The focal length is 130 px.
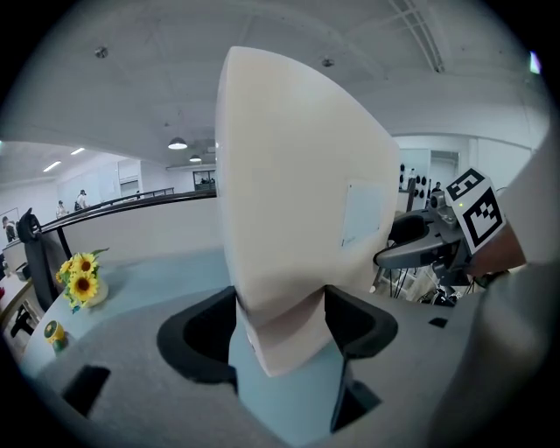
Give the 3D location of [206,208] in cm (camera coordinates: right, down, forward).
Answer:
(-31.9, -5.6, 53.8)

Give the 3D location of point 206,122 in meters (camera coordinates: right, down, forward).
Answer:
(-2.453, -3.390, 3.515)

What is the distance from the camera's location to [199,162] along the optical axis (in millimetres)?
5443

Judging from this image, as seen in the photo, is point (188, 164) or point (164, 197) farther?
point (188, 164)

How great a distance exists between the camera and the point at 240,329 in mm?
238

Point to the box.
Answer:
(298,192)

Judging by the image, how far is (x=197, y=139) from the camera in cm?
434.2

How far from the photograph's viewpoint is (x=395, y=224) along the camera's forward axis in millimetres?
194

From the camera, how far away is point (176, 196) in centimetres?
49.0

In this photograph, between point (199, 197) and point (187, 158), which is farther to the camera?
point (187, 158)

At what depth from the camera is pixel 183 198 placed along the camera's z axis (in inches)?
19.23

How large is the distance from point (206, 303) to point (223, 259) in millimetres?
500

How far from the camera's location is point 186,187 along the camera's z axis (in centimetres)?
564.0

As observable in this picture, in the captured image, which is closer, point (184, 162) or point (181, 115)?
point (181, 115)

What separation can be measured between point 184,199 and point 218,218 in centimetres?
17.3

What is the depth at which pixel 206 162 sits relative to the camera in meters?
5.59

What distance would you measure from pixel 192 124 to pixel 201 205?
491.3 centimetres

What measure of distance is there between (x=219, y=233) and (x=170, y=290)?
1.078 feet
